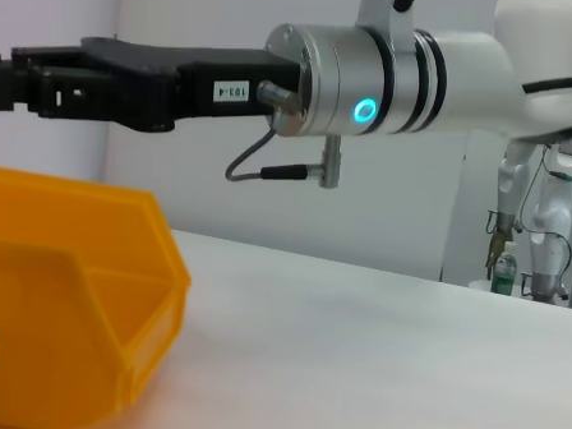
- Which of point <382, 401> and point <492, 285> is at the front, depth-wise?
- Depth-wise, of point <382, 401> and point <492, 285>, the nearer is point <382, 401>.
- From this vantage point, how far off is point <544, 254>?
- The depth at point <544, 254> is 1.82 m.
- Which one is closer up, point <285, 245> or point <533, 175>?
- Of point <533, 175> and point <285, 245>, the one nearer the lens is point <285, 245>.
- is point <536, 421> further away than 0.4 m from cam
(yes/no)
- yes
- distance camera point <568, 173>
- Seen from the camera, point <568, 173> lies at a depth of 1.76 m.
- Between point <285, 245> and point <533, 175>, how far is it?
- As the crow flies, point <533, 175> to point <285, 245> is 1.60 m.
